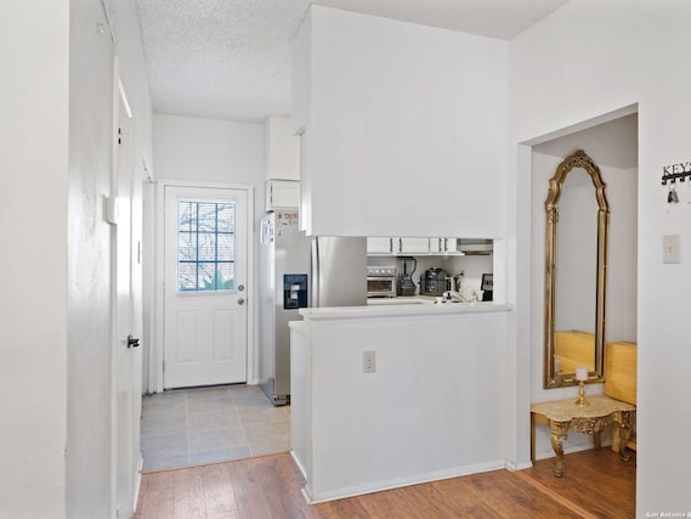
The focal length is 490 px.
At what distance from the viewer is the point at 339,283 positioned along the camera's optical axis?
4.39 m

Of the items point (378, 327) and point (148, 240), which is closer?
point (378, 327)

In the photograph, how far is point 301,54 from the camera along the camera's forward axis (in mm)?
2962

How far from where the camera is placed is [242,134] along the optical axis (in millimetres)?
5251

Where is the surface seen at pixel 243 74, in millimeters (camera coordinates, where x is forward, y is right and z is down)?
(3865, -799, -1450)

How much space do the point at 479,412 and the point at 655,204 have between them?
5.23 ft

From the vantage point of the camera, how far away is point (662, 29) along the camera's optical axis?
213 cm

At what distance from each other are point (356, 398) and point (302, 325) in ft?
1.74

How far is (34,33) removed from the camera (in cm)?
99

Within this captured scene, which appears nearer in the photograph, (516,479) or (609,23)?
(609,23)

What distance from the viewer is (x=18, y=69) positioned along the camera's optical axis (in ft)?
3.22

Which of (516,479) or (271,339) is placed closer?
(516,479)

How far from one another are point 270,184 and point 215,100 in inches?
36.1

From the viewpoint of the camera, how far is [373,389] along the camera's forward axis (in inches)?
110

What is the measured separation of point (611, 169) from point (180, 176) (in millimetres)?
3918

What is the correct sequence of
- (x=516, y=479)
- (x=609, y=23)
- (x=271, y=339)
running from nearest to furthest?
(x=609, y=23), (x=516, y=479), (x=271, y=339)

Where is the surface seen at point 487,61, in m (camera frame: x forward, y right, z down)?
(3.12, 0.92, -1.28)

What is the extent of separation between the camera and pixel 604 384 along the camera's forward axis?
3299 mm

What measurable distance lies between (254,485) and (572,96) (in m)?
2.83

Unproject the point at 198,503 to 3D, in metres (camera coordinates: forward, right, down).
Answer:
(2.64, -0.78, 1.30)

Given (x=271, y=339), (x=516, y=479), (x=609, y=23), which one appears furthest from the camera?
(x=271, y=339)

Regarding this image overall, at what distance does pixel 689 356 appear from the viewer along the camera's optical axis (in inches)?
78.7

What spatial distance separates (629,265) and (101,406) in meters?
3.33
